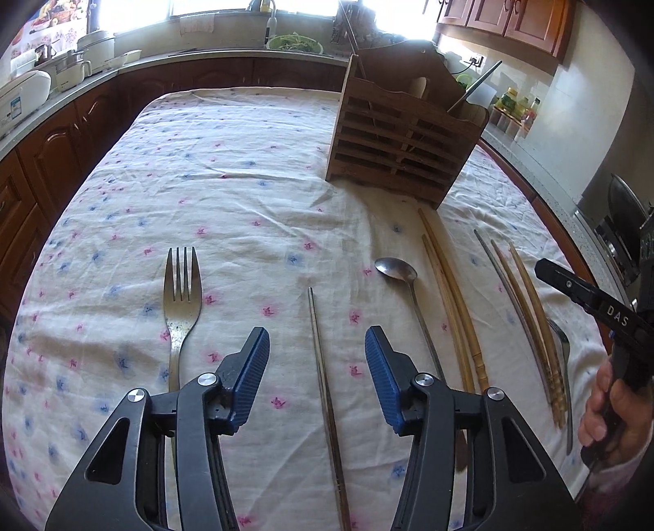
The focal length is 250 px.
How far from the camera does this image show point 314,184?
250mm

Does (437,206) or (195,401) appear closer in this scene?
(195,401)

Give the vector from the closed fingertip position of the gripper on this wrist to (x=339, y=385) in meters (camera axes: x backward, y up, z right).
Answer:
(-0.007, -0.035, 0.015)

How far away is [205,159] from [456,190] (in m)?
0.345

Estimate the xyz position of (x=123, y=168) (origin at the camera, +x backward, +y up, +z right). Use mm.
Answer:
(-223, 121, -232)

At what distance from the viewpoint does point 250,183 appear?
23.5 cm

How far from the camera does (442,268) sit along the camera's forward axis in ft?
0.701

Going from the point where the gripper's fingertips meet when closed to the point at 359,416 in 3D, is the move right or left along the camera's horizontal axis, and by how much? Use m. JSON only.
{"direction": "right", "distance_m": 0.026}

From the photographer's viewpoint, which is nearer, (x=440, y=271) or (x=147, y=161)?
(x=440, y=271)

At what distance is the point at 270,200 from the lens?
0.222 metres

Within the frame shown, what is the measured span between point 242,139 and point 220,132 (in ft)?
0.143

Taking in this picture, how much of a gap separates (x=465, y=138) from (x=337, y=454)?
28.8cm

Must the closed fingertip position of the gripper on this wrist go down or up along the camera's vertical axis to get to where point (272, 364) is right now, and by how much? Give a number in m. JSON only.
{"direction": "down", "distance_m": 0.022}

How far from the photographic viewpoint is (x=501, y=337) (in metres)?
0.178

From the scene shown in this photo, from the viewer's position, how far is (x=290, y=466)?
0.339ft

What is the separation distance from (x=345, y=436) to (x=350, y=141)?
0.247m

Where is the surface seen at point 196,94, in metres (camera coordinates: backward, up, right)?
(-0.372, 0.344, -0.233)

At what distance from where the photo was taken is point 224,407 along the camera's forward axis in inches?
2.70

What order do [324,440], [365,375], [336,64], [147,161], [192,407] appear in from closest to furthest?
[192,407] → [324,440] → [365,375] → [147,161] → [336,64]

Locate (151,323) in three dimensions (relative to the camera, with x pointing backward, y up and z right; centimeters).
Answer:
(-13.5, -3.6, -10.5)

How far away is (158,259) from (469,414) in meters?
0.204

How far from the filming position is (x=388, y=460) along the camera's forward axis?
0.111m

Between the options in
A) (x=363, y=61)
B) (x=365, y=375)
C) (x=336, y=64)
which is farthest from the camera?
(x=336, y=64)

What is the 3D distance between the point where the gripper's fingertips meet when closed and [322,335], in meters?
0.027

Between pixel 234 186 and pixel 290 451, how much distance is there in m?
0.223

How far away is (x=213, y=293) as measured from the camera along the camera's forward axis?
15.8cm

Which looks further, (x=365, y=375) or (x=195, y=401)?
(x=365, y=375)
